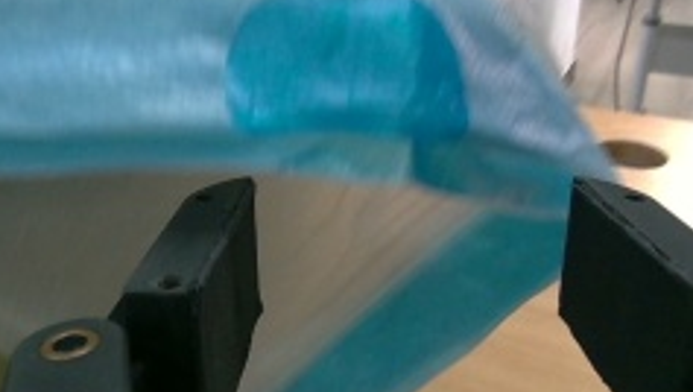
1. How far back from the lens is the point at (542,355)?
26.5 cm.
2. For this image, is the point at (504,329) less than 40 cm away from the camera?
Yes.
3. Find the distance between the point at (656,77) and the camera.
241.3 cm.
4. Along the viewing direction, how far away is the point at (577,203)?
9.7 cm.
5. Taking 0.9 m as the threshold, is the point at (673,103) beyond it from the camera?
Yes.
